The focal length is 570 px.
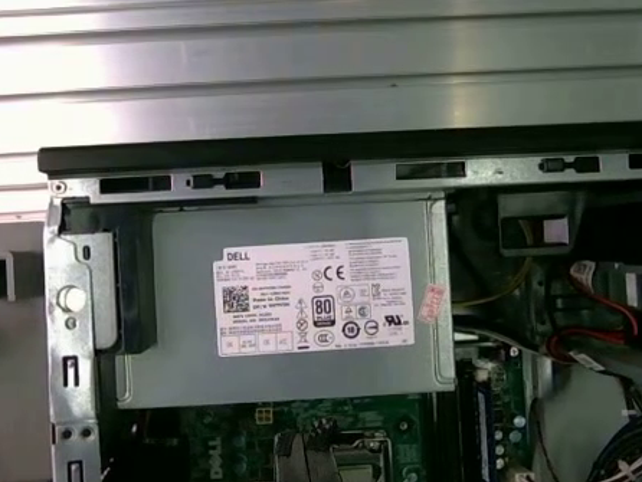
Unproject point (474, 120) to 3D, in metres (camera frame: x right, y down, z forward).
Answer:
(0.104, -0.083, 0.400)

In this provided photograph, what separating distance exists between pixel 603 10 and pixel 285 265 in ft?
1.08

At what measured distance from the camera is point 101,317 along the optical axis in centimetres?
20.4

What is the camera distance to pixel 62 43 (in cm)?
36.7

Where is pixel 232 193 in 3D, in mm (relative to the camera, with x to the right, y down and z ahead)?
(-33, -18, 212)

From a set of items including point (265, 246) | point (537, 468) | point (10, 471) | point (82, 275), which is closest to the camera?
point (82, 275)

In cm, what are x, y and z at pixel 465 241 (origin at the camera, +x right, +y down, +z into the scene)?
(9.5, 0.0, 38.9)

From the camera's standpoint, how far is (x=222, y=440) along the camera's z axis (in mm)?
357

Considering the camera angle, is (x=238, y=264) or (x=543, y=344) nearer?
(x=238, y=264)

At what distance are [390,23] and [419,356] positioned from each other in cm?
25.5

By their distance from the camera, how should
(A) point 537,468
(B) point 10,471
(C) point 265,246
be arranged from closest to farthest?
(C) point 265,246
(B) point 10,471
(A) point 537,468

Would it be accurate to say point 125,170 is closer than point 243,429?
Yes

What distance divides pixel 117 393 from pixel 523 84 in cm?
33.3

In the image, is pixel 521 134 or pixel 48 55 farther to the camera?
pixel 48 55

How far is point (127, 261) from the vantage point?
0.679 ft

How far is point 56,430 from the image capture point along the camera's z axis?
19.9cm

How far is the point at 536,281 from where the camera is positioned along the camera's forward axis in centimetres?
38.6

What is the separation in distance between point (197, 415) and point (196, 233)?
0.588 ft

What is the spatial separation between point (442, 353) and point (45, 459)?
0.28 meters

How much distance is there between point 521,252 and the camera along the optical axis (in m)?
0.24

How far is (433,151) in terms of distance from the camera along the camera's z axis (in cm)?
22.0

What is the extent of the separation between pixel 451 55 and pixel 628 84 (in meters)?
0.12

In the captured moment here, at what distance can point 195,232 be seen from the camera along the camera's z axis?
0.22 meters
